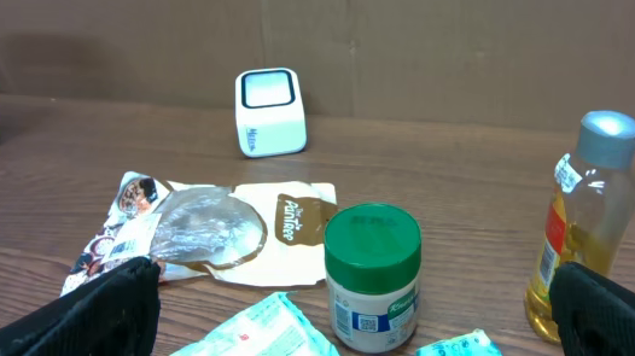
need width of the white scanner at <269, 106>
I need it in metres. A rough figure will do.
0.09 m or so.
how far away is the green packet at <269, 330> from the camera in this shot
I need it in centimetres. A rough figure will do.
About 26 cm from the camera.
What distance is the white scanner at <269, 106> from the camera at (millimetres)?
That's 526 mm.
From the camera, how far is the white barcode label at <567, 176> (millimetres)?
Maybe 244 mm.
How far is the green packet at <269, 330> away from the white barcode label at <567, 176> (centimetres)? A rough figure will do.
~22 cm
